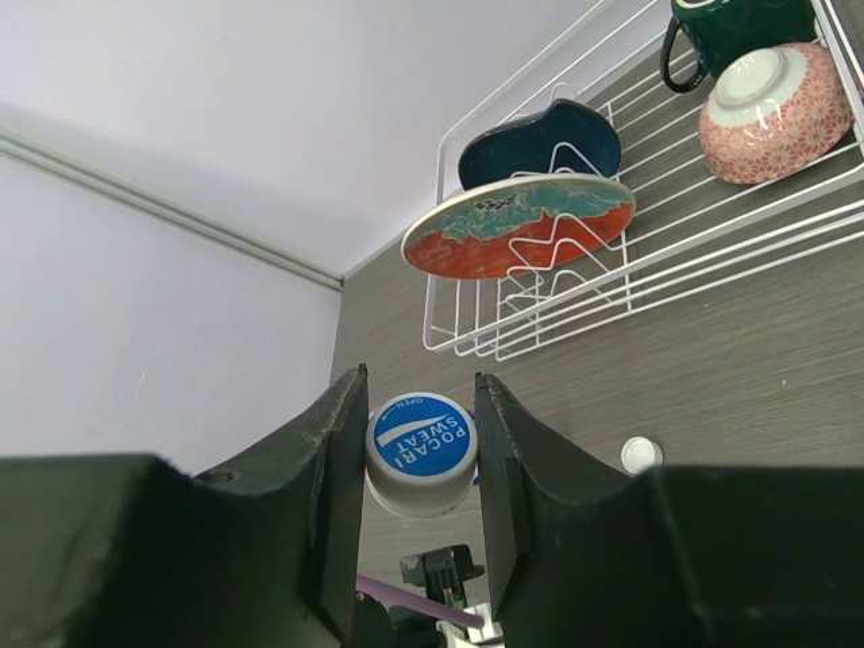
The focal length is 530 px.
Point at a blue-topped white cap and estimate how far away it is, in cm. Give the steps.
Position in the image: (421, 435)
Edges: (421, 393), (421, 516)
Span in the image = 516 − 393 = 123 px
Actual span ≈ 3.2 cm
Distance = focal length × actual span / span in the image = 530 × 3.2 / 123 = 13.8 cm
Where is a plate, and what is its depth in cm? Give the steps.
Position in the image: (500, 230)
Edges: (403, 251), (634, 200)
Span in the image = √((634 − 403)² + (251 − 200)²) = 237 px
Actual span ≈ 20.8 cm
Distance = focal length × actual span / span in the image = 530 × 20.8 / 237 = 46.5 cm
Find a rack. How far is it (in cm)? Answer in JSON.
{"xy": [704, 232], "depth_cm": 45.6}
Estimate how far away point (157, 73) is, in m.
0.701
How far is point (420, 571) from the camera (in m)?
0.417
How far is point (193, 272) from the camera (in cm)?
94.8
